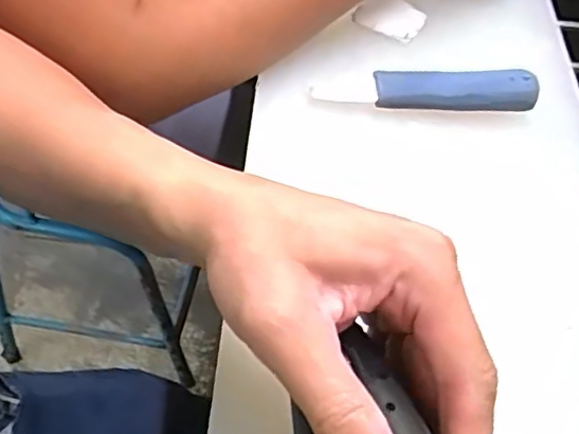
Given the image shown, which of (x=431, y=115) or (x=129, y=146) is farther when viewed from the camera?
(x=431, y=115)

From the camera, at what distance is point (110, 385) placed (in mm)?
511

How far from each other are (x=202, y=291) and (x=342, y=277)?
0.949m

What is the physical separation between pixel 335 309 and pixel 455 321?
0.041 m

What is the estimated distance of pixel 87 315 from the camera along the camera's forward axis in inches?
45.57

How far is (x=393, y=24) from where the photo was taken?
517 mm

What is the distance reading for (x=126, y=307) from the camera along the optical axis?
116.2cm

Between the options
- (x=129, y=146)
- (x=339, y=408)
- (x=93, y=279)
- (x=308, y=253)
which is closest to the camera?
(x=339, y=408)

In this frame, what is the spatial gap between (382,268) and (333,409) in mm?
52

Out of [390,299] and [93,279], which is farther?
[93,279]

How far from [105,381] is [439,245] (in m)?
0.379

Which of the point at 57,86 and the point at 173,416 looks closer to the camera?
the point at 57,86

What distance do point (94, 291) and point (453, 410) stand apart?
1.050 m

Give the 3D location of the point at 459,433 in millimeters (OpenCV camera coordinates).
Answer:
(58, 74, 215)

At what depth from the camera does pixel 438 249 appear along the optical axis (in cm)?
22.5

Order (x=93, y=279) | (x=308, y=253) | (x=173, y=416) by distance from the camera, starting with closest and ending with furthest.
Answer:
1. (x=308, y=253)
2. (x=173, y=416)
3. (x=93, y=279)

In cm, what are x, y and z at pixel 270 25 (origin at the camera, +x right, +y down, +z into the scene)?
(-1.3, -12.6, 41.6)

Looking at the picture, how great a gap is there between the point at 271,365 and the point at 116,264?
107.3cm

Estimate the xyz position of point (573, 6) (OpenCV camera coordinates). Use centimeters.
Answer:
(30.3, -22.5, 67.7)

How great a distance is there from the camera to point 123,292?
1.178 metres

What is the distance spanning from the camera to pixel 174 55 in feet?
1.371

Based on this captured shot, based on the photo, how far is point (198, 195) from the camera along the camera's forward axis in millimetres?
258

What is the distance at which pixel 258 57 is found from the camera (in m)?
0.433
